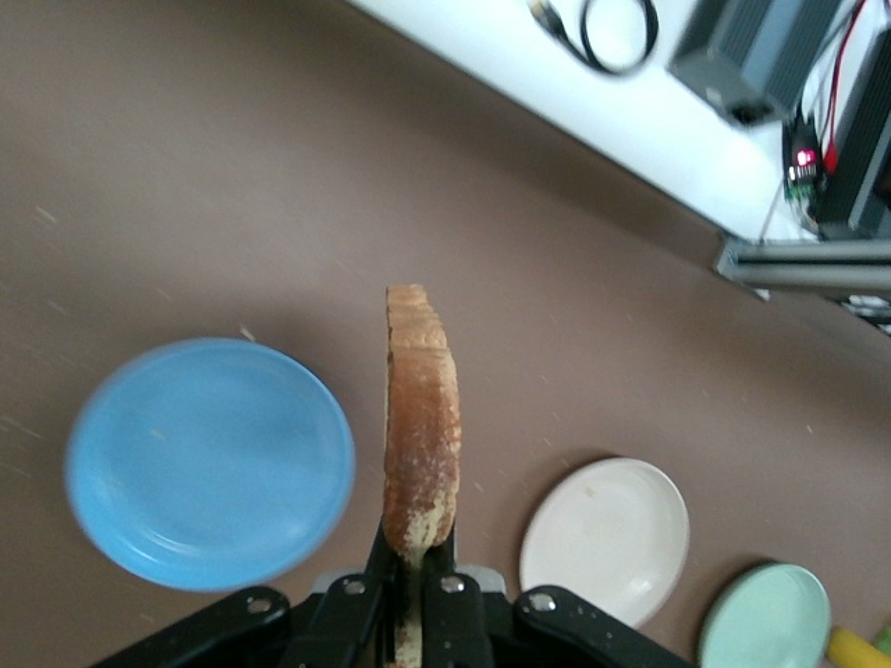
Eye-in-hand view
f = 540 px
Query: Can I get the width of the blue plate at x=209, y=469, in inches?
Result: 7.8 inches, roughly.
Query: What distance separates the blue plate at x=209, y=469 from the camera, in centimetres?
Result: Estimated at 42.8 centimetres.
